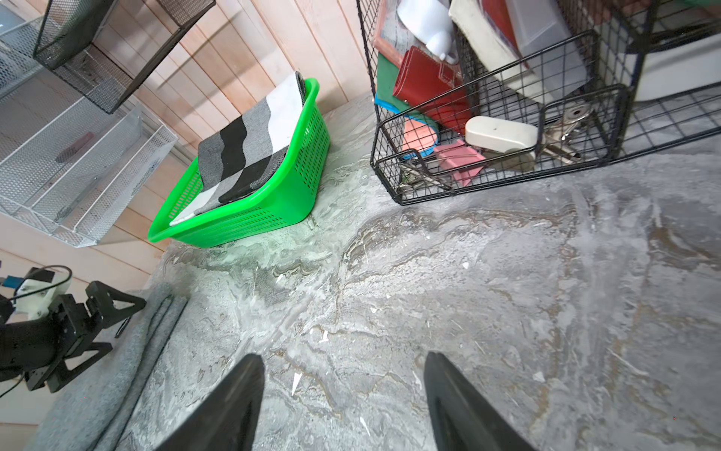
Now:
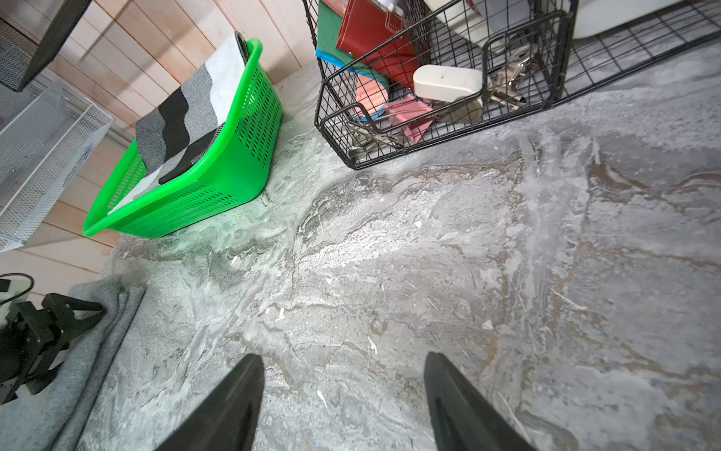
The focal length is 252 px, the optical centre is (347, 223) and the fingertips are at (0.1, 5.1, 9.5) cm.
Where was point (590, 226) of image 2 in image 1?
[651, 289]
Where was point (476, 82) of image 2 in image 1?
[530, 137]
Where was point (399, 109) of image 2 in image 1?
[449, 154]
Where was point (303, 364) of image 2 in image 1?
[346, 388]
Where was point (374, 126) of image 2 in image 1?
[425, 169]
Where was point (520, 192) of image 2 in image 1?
[574, 246]
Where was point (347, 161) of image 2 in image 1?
[395, 196]
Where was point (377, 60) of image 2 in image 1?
[432, 109]
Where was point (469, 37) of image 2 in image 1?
[523, 92]
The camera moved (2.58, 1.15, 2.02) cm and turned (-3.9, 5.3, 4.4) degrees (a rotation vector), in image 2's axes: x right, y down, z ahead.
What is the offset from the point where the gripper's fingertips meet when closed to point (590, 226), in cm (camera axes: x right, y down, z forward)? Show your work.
Match in image 1: (651, 289)
Lens distortion: small, but non-square pixels can throw off triangulation
Estimated depth ≈ 15.8 cm
Right of the camera = (x - centre x) × depth / focal length = (590 - 347) × 15.8 / 252 = 15.2 cm
Down from the camera = (y - centre y) × depth / focal length = (226 - 223) × 15.8 / 252 = 0.2 cm
From the fingertips = (right, down, depth) - fingertips = (15.2, 0.2, 15.8) - (0.1, 5.1, 9.5) = (15.1, -4.9, 6.3) cm
Between the fingers? no
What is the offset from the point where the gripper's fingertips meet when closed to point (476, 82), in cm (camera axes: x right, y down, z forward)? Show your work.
Match in image 1: (530, 137)
Lens distortion: small, but non-square pixels can throw off triangulation
Estimated depth ≈ 20.9 cm
Right of the camera ≈ 10.7 cm
Down from the camera ≈ -10.9 cm
From the fingertips = (right, down, depth) - fingertips = (10.7, -10.9, 20.9) - (0.1, 5.1, 9.5) = (10.6, -16.0, 11.4) cm
Between the fingers? no
